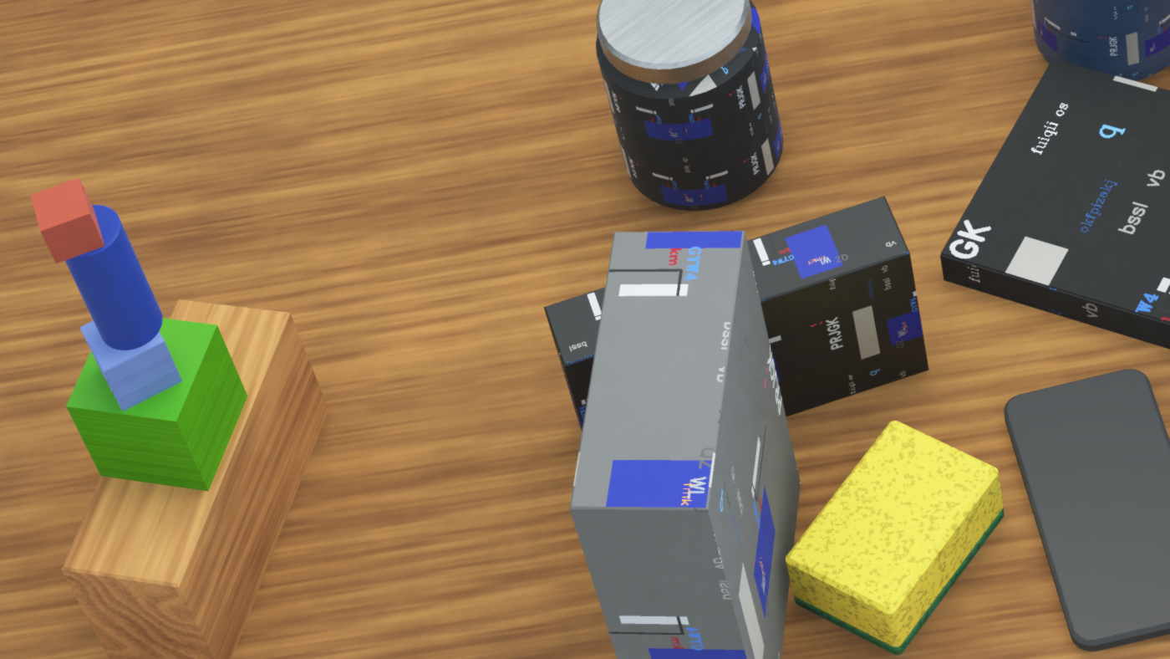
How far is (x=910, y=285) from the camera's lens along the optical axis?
5.203ft

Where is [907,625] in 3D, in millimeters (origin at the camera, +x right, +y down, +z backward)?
(146, 135, -1535)

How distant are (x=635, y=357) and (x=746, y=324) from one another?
63mm

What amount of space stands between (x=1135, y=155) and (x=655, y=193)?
24.2 cm

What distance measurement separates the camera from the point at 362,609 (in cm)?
161.3

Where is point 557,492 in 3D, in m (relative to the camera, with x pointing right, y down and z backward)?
(-0.013, 0.079, -1.634)

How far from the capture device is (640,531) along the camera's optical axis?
4.577ft

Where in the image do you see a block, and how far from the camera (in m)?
[169,420], 1.527 m

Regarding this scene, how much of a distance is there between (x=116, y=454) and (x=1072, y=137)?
50.0cm

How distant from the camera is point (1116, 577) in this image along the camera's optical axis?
153.9 centimetres

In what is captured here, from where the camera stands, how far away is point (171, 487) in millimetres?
1574

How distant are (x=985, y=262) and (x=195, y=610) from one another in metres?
0.418

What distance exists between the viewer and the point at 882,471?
1.562 meters

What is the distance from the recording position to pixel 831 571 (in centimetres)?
153.3

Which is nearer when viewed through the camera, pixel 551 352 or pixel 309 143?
pixel 551 352

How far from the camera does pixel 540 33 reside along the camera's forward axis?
5.980ft

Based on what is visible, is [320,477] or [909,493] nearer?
[909,493]

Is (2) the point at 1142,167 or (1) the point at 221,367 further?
(2) the point at 1142,167
